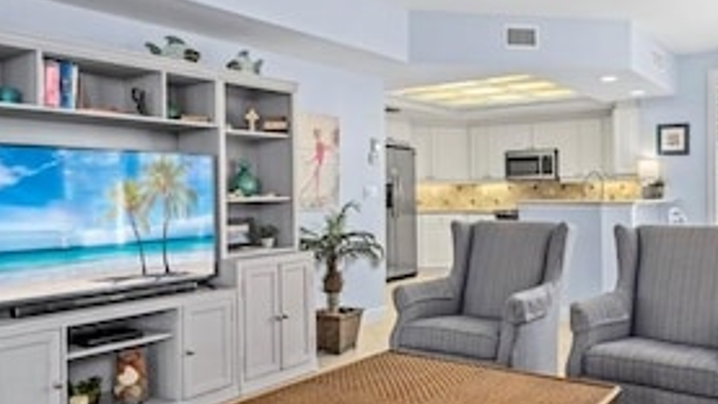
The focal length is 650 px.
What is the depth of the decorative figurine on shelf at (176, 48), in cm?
368.5
